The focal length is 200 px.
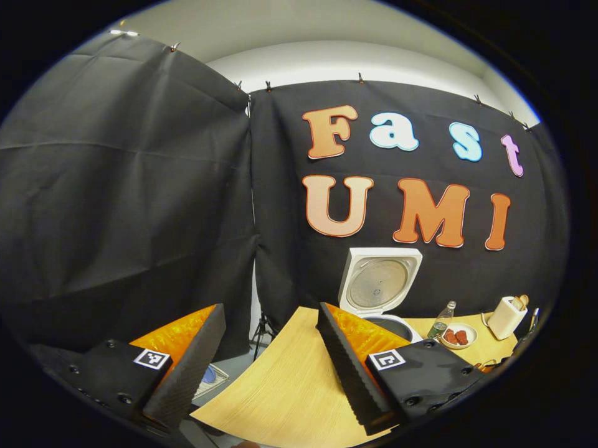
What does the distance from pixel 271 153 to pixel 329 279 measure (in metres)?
0.80

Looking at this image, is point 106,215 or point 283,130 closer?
point 106,215

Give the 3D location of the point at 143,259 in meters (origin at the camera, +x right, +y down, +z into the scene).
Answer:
(-0.434, 0.117, 0.429)

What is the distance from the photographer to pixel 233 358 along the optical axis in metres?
1.09

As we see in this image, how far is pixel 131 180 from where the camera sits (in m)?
0.39

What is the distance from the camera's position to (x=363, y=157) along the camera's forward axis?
0.82 m

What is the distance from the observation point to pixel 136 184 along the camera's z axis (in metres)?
0.40

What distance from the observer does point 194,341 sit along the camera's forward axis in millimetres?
79

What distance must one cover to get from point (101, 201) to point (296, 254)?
92.1 cm

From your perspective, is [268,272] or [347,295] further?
[268,272]

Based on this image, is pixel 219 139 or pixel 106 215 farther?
pixel 219 139

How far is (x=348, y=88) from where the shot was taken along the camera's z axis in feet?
2.64

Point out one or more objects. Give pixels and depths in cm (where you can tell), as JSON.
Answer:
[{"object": "rice cooker", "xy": [380, 287], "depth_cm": 52.2}, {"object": "table", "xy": [283, 386]}]

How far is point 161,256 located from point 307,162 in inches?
30.65

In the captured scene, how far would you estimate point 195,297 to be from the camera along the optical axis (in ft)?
2.10

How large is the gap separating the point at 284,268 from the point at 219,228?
46.5 centimetres

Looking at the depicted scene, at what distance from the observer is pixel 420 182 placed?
0.73 m

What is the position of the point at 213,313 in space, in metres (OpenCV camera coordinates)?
(-0.059, 0.074, 0.120)
